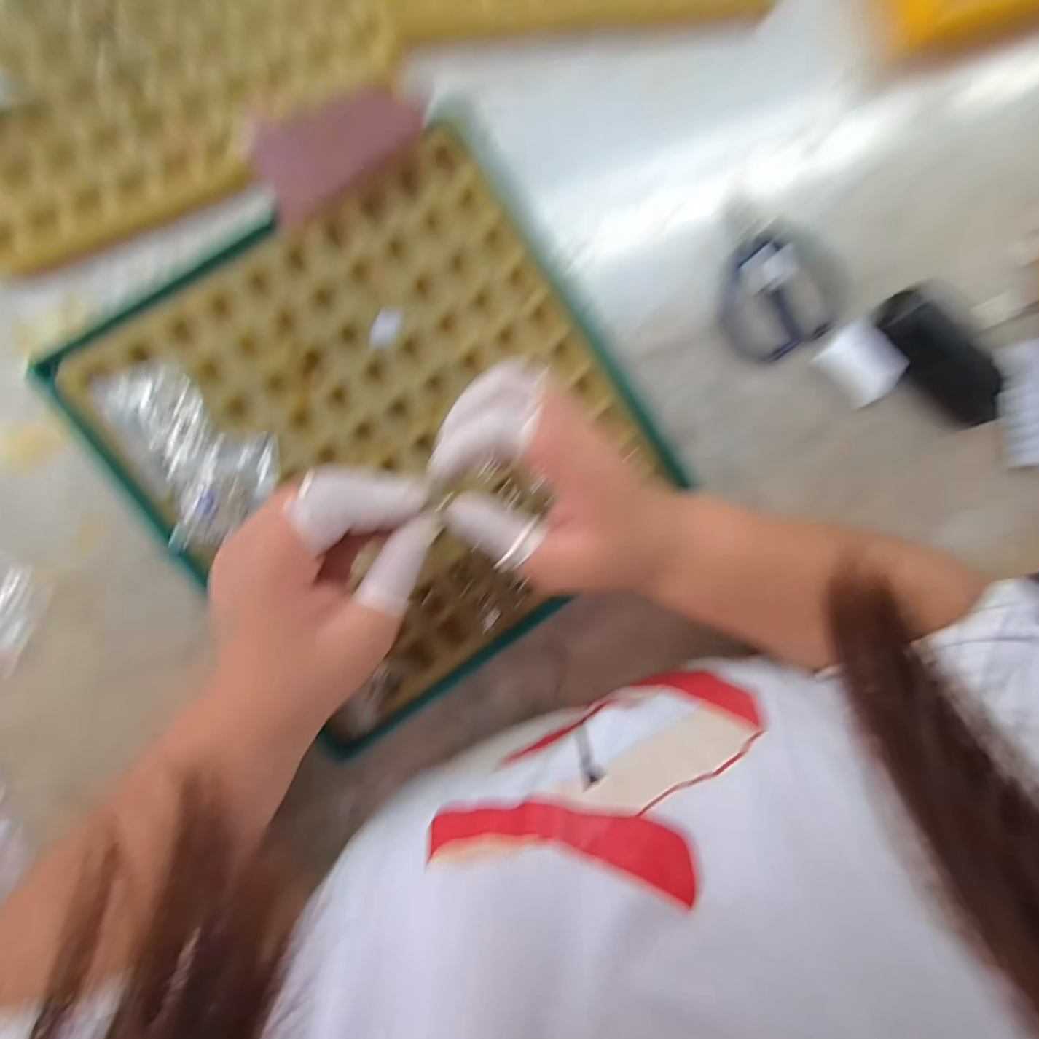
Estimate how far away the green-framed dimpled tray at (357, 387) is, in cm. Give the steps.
Opposite edges: (186, 574), (590, 315)
Physical size ≈ 28.5 cm
Size in the image = √((590 - 186)² + (574 - 315)²) = 480 px
Focal length ≈ 440 px
Depth = focal length × physical size / size in the image = 440 × 28.5 / 480 = 26.1 cm
